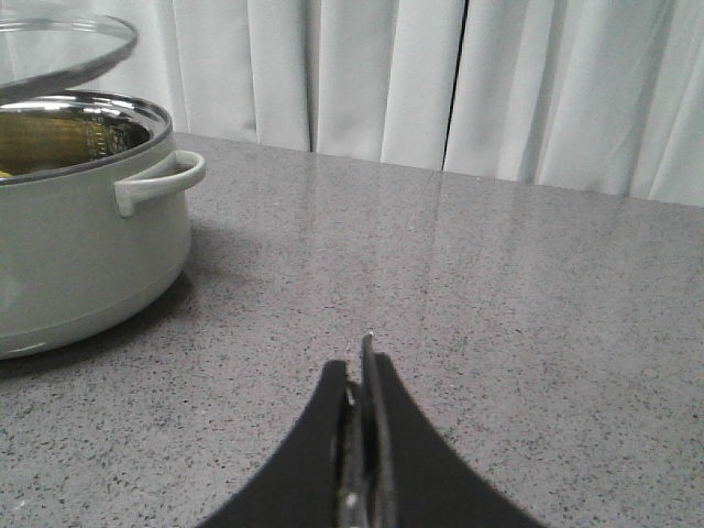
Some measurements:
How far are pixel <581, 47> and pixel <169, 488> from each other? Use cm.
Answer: 62
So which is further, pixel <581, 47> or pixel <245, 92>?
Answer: pixel <245, 92>
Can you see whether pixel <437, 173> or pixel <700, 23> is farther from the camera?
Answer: pixel <437, 173>
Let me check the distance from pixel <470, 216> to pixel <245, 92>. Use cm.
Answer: 39
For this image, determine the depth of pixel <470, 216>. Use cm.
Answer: 63
